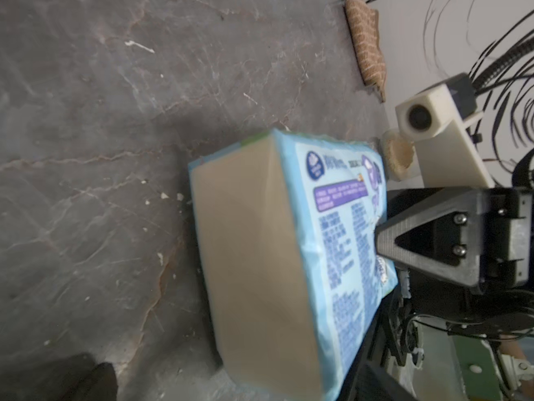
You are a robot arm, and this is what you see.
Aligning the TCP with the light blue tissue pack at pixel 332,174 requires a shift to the right.
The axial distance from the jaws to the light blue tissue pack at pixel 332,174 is 5.3 centimeters.
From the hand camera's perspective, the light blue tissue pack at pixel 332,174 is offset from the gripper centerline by 5.0 centimeters up.
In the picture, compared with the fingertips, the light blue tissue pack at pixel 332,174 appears higher.
